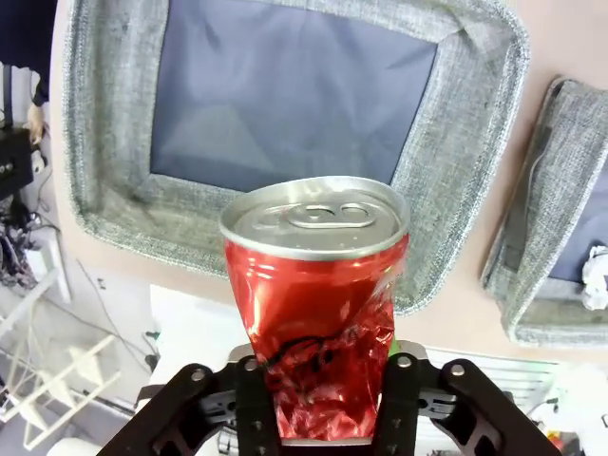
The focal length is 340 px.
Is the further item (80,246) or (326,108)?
(80,246)

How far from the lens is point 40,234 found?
1489 mm

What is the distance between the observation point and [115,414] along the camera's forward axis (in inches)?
89.99

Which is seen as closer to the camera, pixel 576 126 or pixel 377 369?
pixel 377 369

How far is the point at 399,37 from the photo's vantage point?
215mm

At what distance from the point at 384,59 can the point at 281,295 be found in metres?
0.204

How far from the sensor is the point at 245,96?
25.0cm

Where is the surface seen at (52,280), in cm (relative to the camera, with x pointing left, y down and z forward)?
(140.9, 26.2, 152.7)

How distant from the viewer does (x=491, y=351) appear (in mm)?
361

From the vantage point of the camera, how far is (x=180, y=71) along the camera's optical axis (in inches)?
9.56

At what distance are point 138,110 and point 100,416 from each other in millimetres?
3126

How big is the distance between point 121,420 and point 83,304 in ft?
4.381

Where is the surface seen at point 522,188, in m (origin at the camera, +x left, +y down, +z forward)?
(-0.179, -0.037, 0.247)

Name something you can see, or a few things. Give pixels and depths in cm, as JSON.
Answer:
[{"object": "crushed red metal drink can", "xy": [318, 286], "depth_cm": 9.2}, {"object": "grey woven-fabric basket", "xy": [461, 190], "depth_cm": 21.0}]

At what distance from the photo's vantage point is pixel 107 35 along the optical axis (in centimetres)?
20.2

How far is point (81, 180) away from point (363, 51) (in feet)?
0.777

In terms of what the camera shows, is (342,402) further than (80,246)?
No

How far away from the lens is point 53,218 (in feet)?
4.802
